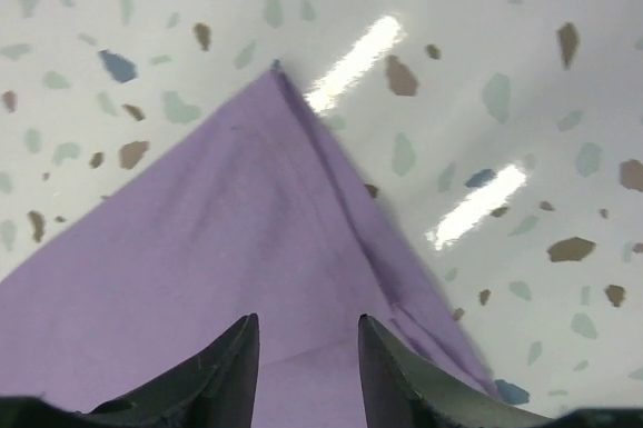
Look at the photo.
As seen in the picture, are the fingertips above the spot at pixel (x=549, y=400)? Yes
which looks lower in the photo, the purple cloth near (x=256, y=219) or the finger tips The finger tips
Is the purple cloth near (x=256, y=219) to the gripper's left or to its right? Left
